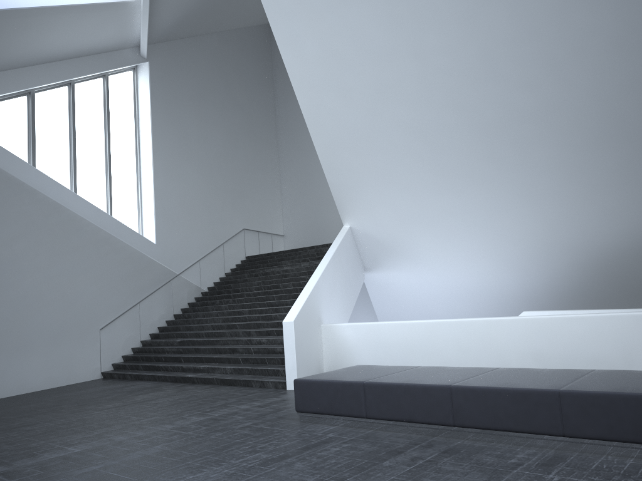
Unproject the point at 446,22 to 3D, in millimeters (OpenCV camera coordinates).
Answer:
(2097, -3652, 9320)

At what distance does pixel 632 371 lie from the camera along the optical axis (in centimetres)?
615

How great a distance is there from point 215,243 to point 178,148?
3.60 metres

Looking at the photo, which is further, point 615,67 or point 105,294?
point 105,294

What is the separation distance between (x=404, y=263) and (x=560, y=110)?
744 cm

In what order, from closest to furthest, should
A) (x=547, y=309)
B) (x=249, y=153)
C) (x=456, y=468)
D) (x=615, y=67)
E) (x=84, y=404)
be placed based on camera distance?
(x=456, y=468) → (x=615, y=67) → (x=84, y=404) → (x=547, y=309) → (x=249, y=153)

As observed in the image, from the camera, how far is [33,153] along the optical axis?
1398 centimetres

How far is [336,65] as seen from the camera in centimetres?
1137

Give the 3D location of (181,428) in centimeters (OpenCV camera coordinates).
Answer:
(-189, 255, 753)

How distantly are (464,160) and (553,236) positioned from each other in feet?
8.55

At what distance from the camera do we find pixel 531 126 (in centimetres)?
1007

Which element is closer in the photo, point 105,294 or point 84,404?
point 84,404

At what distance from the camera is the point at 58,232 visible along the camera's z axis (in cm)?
1381

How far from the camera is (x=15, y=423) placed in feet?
29.1

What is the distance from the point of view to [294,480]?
499 centimetres

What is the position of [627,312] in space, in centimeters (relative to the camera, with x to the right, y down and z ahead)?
(465, 109, 845)

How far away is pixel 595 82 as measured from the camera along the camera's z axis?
28.8 feet

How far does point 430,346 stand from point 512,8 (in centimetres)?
593

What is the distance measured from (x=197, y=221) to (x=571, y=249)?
1203 cm

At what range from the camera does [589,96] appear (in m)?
9.03

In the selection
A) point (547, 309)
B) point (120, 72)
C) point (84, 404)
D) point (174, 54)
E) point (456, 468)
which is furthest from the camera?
point (174, 54)

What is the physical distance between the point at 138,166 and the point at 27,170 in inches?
178
